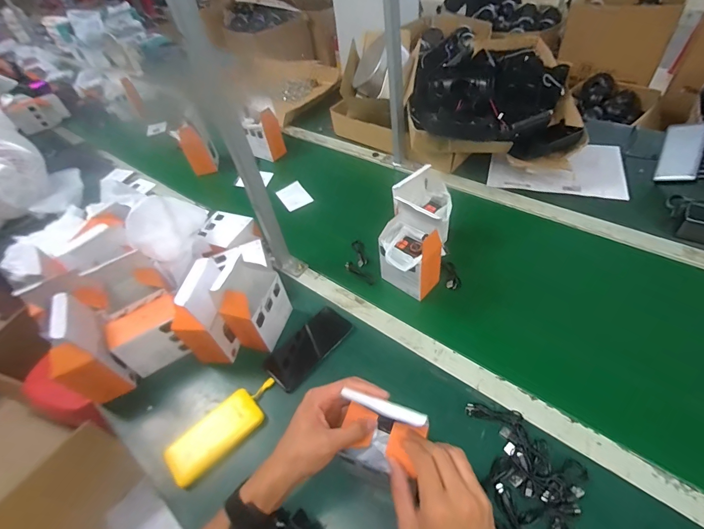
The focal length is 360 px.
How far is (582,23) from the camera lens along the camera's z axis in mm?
1921

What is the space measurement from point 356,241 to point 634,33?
82.92 inches

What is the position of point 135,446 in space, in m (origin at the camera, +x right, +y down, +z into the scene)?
(-0.320, 0.268, 0.524)

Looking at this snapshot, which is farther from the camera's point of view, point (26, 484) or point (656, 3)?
point (656, 3)

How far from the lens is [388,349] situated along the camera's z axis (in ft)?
1.994

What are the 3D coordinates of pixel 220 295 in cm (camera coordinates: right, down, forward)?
(-20.5, 4.8, 55.6)

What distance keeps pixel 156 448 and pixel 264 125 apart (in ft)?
2.642

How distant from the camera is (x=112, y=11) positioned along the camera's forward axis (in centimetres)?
180.1

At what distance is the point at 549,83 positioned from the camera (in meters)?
0.867

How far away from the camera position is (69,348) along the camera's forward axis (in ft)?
1.693

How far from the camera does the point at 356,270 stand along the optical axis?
0.722m

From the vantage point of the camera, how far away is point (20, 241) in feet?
2.679

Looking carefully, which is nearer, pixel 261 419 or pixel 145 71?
pixel 261 419

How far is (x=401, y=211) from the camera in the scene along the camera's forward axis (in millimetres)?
628

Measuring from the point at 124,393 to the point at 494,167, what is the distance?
0.914 m

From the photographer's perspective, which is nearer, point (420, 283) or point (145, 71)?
point (420, 283)

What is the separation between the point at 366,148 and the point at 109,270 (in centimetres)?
72.5

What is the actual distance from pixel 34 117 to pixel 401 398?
5.476ft

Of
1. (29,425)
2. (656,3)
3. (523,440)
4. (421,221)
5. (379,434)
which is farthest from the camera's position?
(656,3)

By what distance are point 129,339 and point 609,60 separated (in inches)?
98.91

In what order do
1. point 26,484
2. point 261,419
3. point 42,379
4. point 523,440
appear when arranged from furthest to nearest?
point 42,379, point 26,484, point 261,419, point 523,440

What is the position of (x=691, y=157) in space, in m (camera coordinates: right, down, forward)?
(0.697, -0.220, 0.731)

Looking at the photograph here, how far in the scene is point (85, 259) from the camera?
2.040 ft
